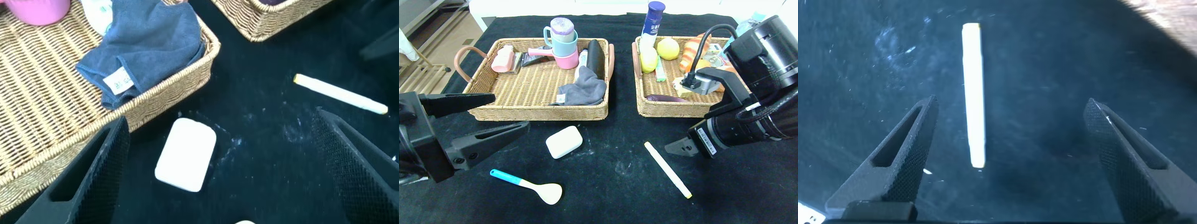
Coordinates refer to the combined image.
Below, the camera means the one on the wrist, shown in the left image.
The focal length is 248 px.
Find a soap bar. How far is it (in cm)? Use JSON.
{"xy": [186, 154], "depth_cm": 30.5}
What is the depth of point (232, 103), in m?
0.36
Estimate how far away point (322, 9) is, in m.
0.47
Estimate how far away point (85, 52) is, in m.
0.35
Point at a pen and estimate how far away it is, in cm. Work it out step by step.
Pixel: (340, 95)
Endpoints: (293, 77), (387, 111)
Apparent span = √((387 - 293)² + (111 - 77)²) = 100 px
Real span ≈ 15.7 cm
Distance = focal length · real span / apparent span = 248 · 15.7 / 100 = 38.9 cm
